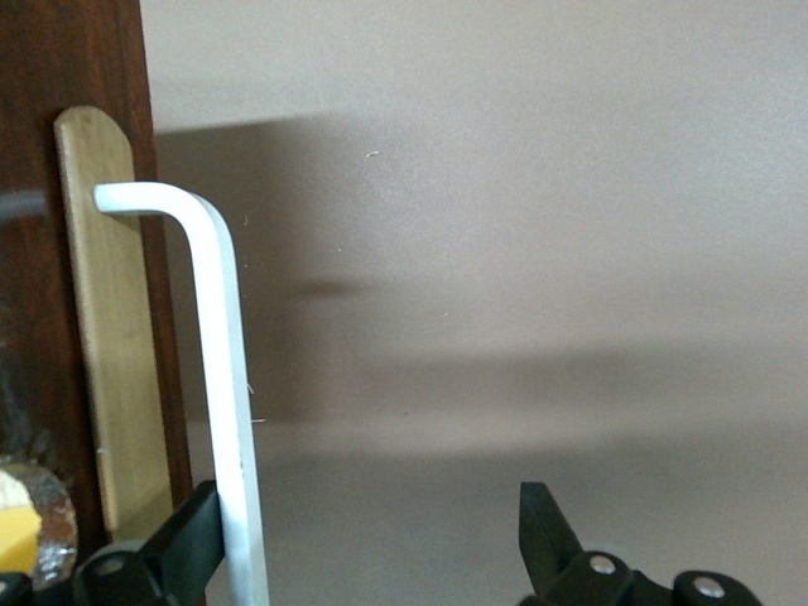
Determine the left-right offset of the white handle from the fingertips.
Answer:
46 mm left
